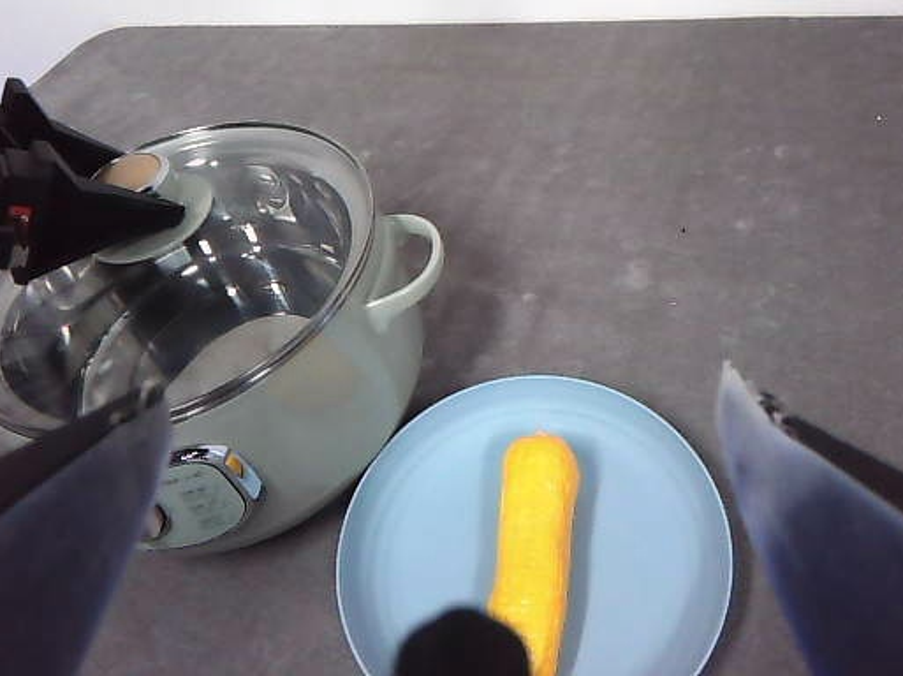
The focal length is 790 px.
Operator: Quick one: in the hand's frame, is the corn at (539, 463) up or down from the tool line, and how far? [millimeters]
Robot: down: 179 millimeters
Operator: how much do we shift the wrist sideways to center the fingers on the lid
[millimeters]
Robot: left: 167 millimeters
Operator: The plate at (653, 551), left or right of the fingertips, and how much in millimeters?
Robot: right: 103 millimeters
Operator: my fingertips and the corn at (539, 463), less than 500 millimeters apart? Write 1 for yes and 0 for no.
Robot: 1
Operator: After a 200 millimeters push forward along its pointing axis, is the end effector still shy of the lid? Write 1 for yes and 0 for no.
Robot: 1
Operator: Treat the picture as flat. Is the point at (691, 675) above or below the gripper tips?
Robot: below
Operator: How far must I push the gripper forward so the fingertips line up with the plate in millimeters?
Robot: 204 millimeters
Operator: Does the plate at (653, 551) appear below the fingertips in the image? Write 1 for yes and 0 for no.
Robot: 1
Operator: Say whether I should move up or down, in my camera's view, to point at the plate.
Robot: down
